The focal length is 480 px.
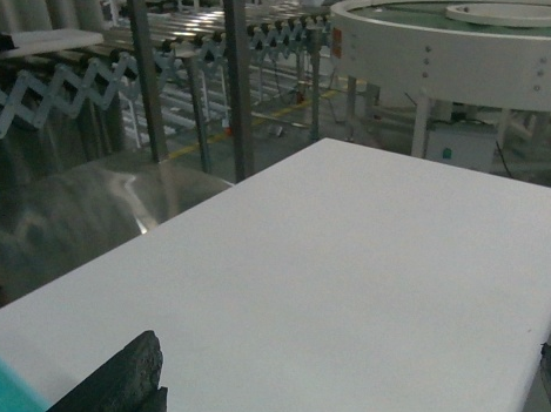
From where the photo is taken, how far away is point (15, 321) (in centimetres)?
50.3

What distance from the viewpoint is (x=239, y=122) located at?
1.24 metres

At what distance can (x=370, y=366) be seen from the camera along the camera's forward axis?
418mm

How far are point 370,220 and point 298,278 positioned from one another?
0.562ft

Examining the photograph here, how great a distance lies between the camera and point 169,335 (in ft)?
1.55

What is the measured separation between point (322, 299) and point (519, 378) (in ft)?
0.68

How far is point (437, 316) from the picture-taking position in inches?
18.76

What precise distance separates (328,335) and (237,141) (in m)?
0.88

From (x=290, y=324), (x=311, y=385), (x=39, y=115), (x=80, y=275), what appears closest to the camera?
(x=311, y=385)

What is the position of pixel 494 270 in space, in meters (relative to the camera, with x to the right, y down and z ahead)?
(0.261, 0.077, 0.544)

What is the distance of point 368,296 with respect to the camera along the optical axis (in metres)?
0.51

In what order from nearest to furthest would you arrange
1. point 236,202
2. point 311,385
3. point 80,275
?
point 311,385 < point 80,275 < point 236,202

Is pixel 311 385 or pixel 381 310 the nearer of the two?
pixel 311 385

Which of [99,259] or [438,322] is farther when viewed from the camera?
[99,259]

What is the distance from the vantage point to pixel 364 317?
18.94 inches

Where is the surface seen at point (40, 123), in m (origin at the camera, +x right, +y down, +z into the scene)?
(-0.698, -0.244, 1.499)

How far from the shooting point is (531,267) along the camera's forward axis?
545mm

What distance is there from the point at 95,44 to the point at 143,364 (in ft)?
6.16

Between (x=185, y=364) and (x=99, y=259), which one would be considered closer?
(x=185, y=364)

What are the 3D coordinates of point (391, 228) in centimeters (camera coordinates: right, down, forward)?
(16.0, 3.1, 64.2)

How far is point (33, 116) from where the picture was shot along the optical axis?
148.6cm

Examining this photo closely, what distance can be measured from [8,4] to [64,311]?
6.174 ft

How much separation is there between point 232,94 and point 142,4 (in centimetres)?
40.6
